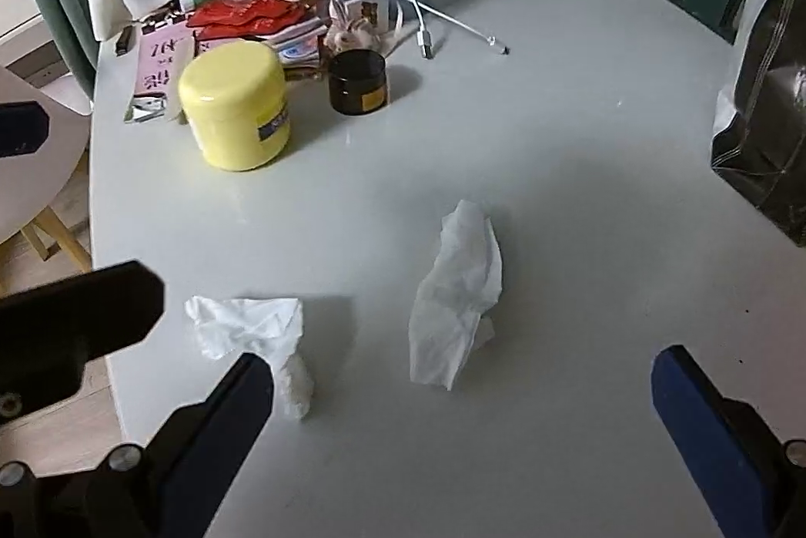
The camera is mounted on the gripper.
Question: Hey, how wide's the white tissue at x=463, y=287? Answer in centimetres. Round it.
Answer: 5 cm

Question: How far away from the viewer does the white tissue at x=463, y=287 sit? Answer in centimetres. Round it.
Answer: 29 cm

